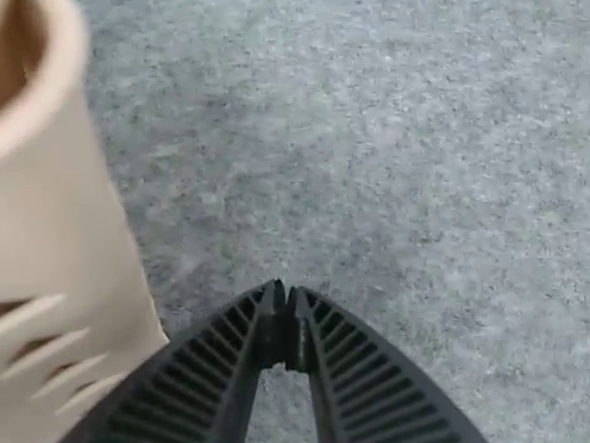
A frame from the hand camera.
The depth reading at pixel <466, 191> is 24 cm.
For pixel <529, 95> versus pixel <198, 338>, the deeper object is pixel <529, 95>.
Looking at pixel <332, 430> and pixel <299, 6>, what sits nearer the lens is pixel <332, 430>.
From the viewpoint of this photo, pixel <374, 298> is 21 cm away.
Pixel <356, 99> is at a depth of 26 cm.
